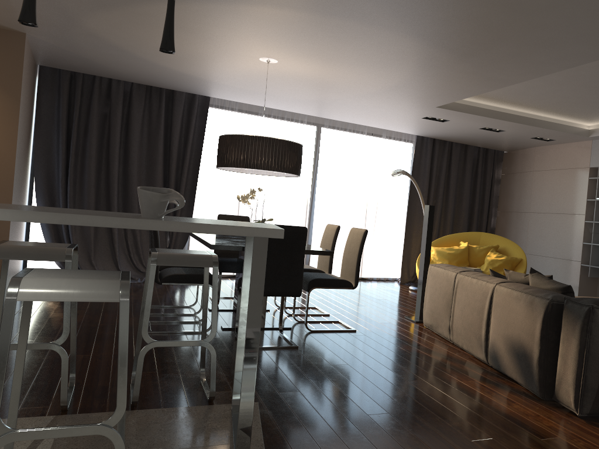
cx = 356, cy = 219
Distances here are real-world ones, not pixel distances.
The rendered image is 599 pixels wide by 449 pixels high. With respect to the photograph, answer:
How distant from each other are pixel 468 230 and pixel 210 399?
24.0 ft

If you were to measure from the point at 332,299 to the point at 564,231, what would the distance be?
3870mm

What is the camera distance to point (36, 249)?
2483 mm

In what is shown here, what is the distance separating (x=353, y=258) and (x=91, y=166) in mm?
3725

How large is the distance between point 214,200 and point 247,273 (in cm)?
495

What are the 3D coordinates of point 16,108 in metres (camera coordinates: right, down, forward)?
(-3.14, -1.03, 4.76)

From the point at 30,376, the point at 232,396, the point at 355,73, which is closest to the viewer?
the point at 232,396

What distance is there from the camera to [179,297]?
18.8 ft

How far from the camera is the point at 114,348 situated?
143 inches

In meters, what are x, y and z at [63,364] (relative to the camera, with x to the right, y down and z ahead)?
(-1.42, 0.70, 2.49)

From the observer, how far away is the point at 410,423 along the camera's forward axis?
9.06ft

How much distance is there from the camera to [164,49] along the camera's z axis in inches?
77.6

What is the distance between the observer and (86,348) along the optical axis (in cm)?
357

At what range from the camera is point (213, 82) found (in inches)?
238

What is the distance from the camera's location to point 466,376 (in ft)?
12.2

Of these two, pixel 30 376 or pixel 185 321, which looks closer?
pixel 30 376

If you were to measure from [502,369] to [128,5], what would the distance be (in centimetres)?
386

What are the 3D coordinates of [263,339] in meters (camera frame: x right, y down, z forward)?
(-0.77, 0.99, 4.25)

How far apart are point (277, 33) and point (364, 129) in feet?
14.7

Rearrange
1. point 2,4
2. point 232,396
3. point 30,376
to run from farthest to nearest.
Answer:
point 2,4
point 30,376
point 232,396

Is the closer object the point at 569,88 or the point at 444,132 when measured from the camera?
the point at 569,88

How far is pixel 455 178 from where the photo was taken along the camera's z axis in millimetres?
9076
